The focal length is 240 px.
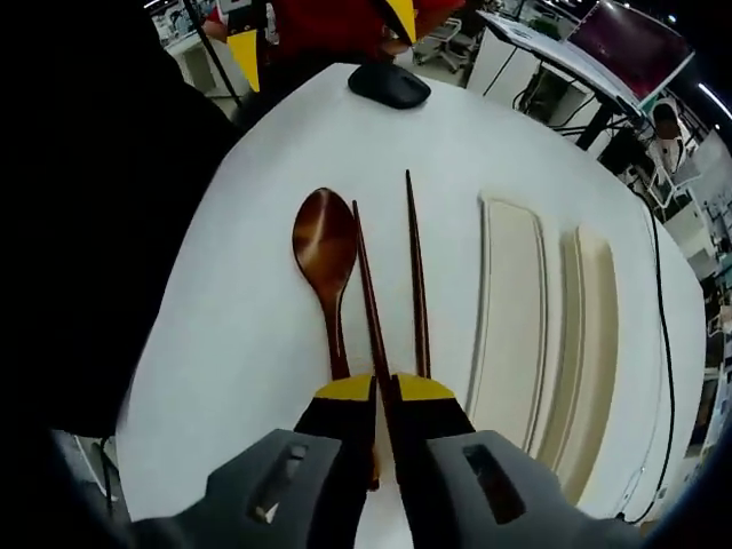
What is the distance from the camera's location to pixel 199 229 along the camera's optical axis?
0.149 m

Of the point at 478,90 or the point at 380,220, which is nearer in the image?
the point at 380,220

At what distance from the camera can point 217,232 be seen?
0.149 metres

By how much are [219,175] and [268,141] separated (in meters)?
0.056

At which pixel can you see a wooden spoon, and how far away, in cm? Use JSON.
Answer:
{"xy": [325, 246], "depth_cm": 13.5}

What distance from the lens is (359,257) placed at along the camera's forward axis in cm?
14.7

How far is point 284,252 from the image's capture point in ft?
0.480

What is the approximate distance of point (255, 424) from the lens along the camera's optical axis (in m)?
0.105

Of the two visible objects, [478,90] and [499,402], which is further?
[478,90]

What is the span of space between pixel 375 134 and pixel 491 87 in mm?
1817

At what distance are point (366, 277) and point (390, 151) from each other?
4.48 inches

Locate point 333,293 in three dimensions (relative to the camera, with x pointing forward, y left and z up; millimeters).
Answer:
(132, 25, -14)

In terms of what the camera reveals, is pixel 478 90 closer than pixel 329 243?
No

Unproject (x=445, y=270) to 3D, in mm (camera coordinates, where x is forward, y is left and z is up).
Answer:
(149, -42, -2)

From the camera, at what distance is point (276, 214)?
6.18 inches

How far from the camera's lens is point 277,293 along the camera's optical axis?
0.136m

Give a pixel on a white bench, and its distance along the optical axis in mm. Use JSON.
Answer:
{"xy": [240, 285], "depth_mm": 136}

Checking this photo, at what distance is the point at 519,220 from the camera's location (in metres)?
0.168
